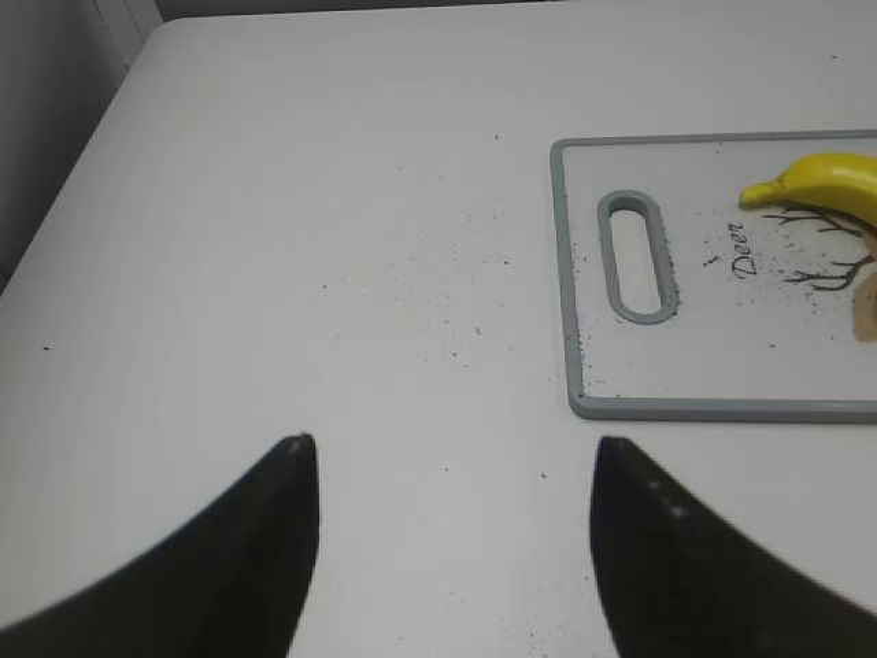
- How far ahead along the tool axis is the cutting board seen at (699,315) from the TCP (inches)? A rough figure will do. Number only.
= 11
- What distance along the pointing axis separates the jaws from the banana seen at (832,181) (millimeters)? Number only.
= 321
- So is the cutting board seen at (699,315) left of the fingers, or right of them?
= right
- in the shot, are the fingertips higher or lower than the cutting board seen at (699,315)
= lower
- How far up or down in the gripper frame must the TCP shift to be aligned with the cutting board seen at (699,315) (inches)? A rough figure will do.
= 3 down
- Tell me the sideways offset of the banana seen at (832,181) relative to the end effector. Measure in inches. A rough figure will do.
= 9 right
